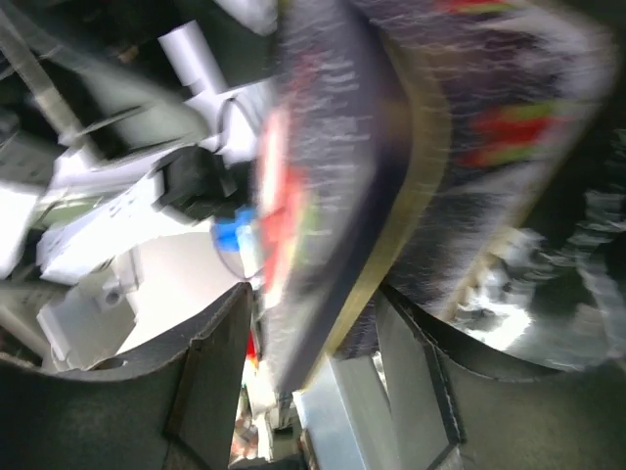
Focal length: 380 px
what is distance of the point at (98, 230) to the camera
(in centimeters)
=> 46
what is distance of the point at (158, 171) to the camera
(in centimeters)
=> 44
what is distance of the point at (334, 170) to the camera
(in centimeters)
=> 11
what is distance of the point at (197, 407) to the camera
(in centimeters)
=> 8
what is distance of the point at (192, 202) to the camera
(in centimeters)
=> 43
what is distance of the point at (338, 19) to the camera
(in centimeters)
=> 11
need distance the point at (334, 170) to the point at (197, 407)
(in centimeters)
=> 7
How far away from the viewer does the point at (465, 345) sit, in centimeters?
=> 8
